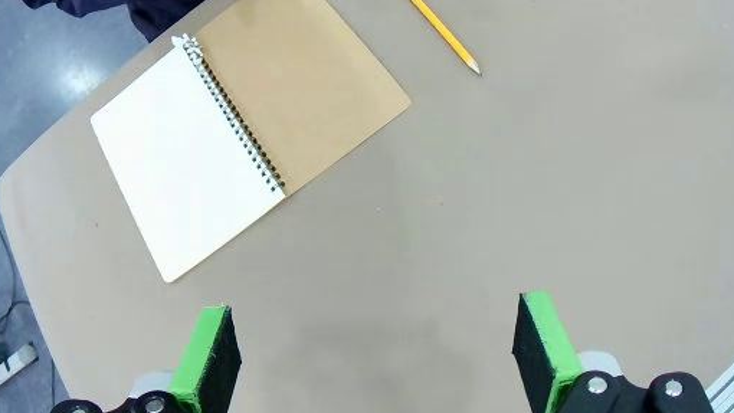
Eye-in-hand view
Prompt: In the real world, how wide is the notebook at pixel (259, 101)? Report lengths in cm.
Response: 28.1

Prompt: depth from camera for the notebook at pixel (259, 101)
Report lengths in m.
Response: 0.491

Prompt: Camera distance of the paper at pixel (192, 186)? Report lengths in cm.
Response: 48.3

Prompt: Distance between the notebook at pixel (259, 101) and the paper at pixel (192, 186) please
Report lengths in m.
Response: 0.103

